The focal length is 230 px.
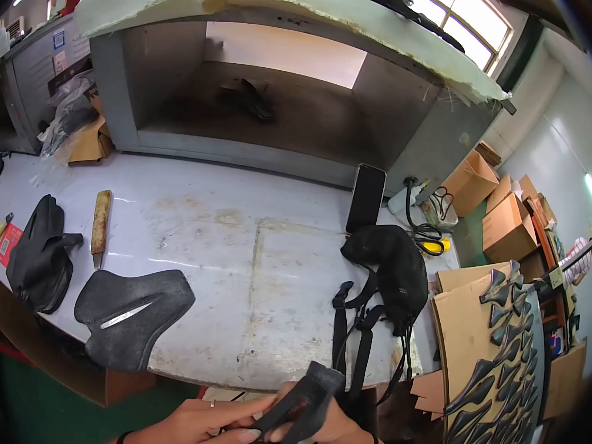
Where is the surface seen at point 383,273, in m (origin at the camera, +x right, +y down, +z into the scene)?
(0.170, 0.099, 0.414)

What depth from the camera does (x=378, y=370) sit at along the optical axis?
1.159 ft

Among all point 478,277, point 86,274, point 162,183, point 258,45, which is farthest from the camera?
point 258,45

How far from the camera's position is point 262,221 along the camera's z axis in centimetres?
46.9

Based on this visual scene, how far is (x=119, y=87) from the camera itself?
11.71 inches

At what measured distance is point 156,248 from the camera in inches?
14.73

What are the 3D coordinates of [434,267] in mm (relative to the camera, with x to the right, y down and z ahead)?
(379, 125, 534)

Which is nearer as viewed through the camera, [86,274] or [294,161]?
[86,274]

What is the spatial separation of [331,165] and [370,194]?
0.114 meters

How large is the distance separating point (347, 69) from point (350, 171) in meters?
0.522

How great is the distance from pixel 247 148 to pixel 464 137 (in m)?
0.509

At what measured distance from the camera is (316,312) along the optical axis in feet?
1.292

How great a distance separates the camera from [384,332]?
0.398 m

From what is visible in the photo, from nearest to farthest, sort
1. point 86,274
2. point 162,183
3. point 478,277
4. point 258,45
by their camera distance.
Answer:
point 86,274, point 162,183, point 478,277, point 258,45

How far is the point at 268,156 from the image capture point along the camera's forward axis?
49.7 centimetres

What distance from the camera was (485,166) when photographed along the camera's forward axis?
199.0cm

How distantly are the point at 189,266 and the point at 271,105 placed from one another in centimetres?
44.3

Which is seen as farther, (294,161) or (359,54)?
(359,54)

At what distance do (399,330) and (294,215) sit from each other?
33.1 cm

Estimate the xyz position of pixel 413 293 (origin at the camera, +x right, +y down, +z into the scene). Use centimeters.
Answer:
(22.7, 13.8, 38.5)

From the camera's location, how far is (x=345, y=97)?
734 mm

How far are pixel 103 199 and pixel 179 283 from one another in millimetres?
268

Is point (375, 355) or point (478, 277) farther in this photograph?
point (478, 277)
